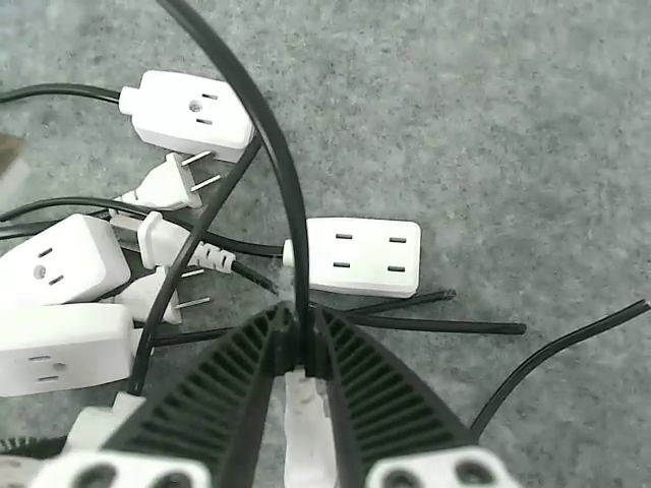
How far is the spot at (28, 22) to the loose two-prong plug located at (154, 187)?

Approx. 12.1 cm

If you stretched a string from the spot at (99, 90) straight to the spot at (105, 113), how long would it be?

Approx. 1.0 cm

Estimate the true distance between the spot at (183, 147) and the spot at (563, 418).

Approx. 19.8 cm

